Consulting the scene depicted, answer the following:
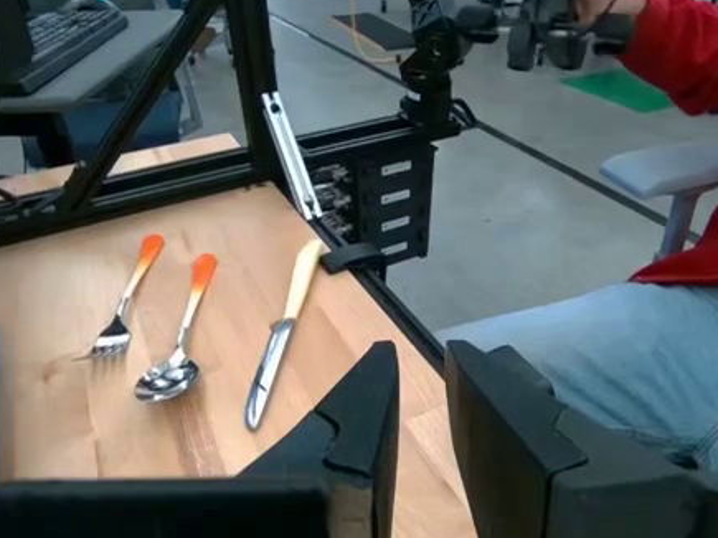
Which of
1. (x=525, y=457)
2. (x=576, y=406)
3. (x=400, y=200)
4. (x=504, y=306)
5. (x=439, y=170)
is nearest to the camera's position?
(x=525, y=457)

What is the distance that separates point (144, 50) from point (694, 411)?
95.7cm

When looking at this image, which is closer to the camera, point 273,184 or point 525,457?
point 525,457

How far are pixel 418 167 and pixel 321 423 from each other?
671 mm

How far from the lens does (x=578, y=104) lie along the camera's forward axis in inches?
119.29

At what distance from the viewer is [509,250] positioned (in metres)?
1.88

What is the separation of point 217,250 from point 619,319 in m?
0.47

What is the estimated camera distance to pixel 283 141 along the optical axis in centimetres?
58.1

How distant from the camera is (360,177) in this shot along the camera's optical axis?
69.0 centimetres

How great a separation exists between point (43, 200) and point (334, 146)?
13.03 inches

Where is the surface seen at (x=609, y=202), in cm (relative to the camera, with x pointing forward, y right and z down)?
(213.8, 101.5, -27.1)

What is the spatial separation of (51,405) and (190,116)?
7.700 ft

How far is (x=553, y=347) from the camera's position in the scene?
61.4cm

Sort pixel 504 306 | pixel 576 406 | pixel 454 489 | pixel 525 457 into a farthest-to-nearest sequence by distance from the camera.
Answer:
1. pixel 504 306
2. pixel 576 406
3. pixel 454 489
4. pixel 525 457

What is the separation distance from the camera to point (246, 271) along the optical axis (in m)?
0.49

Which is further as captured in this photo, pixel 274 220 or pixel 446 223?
pixel 446 223

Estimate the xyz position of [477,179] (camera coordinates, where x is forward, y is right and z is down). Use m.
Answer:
(2.332, 0.521, -0.394)

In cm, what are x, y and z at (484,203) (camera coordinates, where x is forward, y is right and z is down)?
(215.4, 50.7, -26.4)

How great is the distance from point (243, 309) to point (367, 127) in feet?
1.19

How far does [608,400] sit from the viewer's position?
60.2 centimetres

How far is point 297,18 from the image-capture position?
4.46 metres

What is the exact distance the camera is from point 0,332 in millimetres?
437
